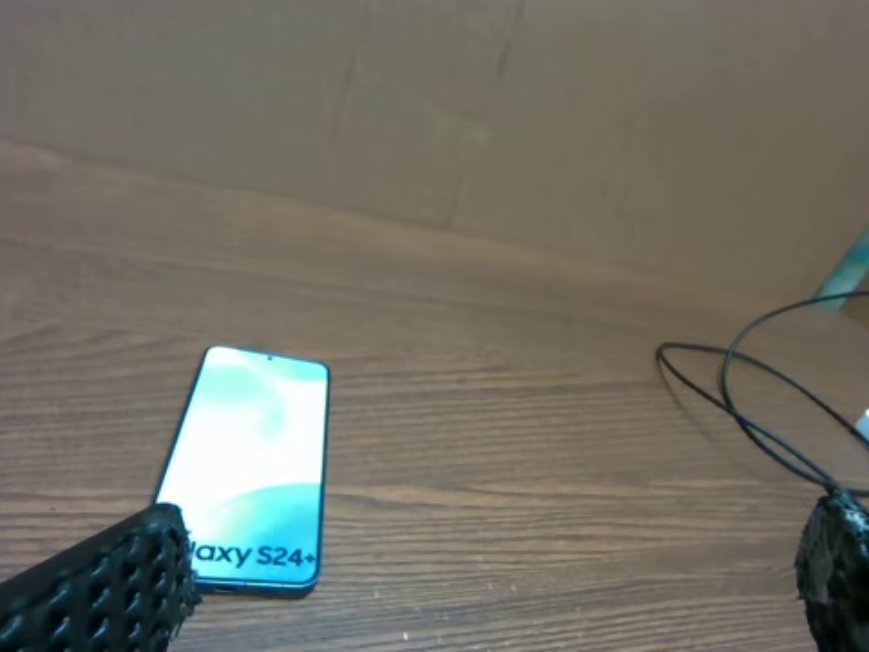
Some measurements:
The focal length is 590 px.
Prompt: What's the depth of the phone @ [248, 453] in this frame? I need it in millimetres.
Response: I'd say 294 millimetres.

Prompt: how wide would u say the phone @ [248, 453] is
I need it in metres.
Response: Close to 0.073 metres.

